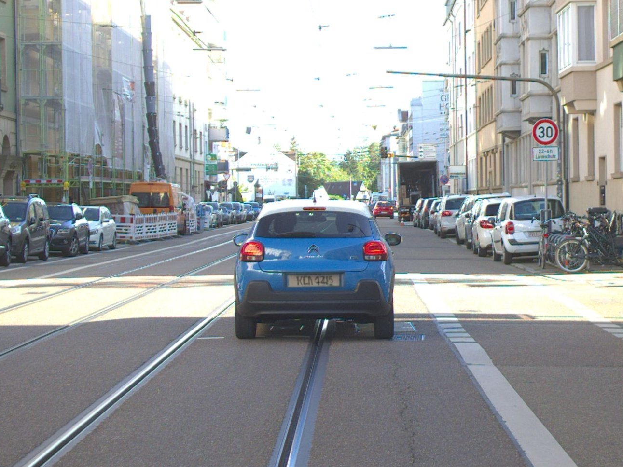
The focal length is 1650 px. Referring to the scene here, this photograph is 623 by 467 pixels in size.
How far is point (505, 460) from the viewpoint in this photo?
9678 millimetres

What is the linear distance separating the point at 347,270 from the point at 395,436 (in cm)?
609

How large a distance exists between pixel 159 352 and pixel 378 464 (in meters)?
7.26

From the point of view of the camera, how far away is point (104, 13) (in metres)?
67.8

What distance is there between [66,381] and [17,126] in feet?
153

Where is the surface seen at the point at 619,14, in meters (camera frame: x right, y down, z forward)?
(9.08, -6.41, 48.45)

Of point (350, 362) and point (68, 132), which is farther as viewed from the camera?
point (68, 132)

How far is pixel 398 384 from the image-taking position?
13558 mm

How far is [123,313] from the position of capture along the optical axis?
868 inches

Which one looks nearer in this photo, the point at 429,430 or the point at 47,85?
the point at 429,430

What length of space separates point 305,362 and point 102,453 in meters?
5.48

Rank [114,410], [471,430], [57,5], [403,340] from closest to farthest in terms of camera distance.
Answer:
[471,430]
[114,410]
[403,340]
[57,5]

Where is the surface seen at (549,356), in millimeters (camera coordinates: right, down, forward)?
(2284, 1176, 15819)

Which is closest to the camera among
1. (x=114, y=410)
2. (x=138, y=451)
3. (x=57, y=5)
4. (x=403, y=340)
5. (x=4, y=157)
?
(x=138, y=451)

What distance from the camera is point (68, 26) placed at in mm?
61653

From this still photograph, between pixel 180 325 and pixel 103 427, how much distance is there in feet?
28.4

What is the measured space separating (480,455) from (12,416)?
3.73 m

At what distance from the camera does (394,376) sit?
14135 millimetres

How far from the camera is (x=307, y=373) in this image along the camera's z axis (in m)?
14.4

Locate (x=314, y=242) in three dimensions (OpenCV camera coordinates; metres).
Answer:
(0.03, 0.09, 16.72)

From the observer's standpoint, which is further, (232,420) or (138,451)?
(232,420)

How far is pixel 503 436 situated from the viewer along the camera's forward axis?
421 inches

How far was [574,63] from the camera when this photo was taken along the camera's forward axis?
172 ft
